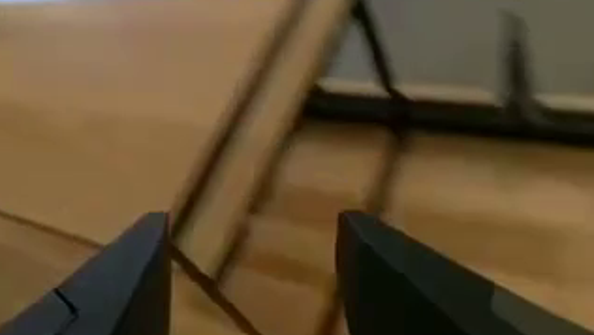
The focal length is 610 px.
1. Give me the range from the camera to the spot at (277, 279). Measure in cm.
Roughly 44.8 cm.
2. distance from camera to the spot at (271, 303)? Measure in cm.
43.7 cm or so.
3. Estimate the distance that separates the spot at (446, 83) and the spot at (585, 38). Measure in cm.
Around 33.4 cm.
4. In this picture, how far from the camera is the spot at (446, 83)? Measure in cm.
Close to 162.5 cm.
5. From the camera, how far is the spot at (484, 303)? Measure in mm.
Maybe 75 mm.
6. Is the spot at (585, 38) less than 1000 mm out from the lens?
No
